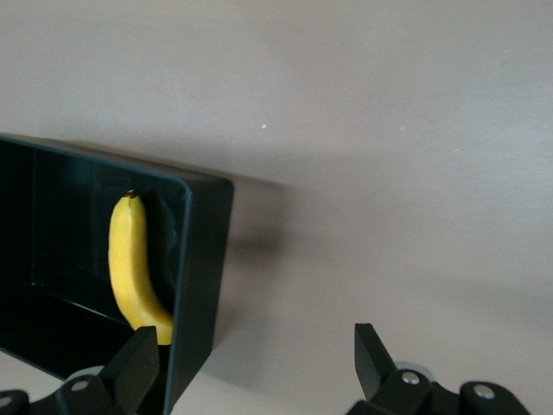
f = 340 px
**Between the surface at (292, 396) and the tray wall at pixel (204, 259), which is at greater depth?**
the surface at (292, 396)

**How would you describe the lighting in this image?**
The lighting is rather dim and uneven, with soft shadows falling across the pale surface.

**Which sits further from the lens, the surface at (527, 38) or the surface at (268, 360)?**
the surface at (268, 360)

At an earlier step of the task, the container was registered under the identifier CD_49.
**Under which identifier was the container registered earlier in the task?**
The container was registered under the identifier CD_49.

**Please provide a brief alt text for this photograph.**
A yellow banana rests in a dark rectangular container on a pale surface, with two black gripper fingers in the foreground.

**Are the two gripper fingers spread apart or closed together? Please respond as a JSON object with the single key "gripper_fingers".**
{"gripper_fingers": "spread apart"}

